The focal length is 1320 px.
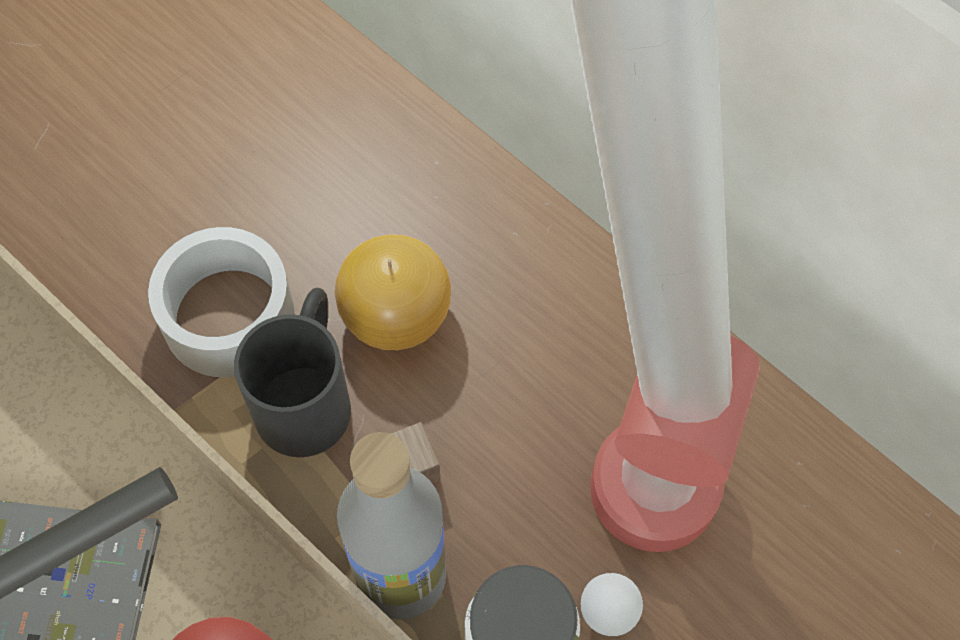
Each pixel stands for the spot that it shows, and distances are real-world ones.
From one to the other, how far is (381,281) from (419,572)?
0.694 ft

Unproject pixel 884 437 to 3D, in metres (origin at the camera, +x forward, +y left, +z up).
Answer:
(1.161, -0.355, -0.103)

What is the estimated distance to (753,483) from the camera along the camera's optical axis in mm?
911

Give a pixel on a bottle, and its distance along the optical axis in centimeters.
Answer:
(392, 528), 71.9 centimeters

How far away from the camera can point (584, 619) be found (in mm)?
871

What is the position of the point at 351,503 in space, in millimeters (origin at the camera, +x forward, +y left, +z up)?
(728, 71, -101)

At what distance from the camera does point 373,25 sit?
4.408ft

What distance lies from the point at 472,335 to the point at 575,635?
273mm

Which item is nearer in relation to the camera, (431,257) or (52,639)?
(52,639)

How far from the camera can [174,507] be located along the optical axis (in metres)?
0.898

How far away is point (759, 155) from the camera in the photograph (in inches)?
39.46

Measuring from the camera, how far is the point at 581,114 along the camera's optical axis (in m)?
1.158

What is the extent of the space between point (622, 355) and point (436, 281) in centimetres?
14.9

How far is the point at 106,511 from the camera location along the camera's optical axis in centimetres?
75.0

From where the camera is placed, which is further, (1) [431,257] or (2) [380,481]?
(1) [431,257]

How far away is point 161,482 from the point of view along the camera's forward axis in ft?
2.468

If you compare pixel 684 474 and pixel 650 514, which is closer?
pixel 684 474

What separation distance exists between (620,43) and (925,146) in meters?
0.468
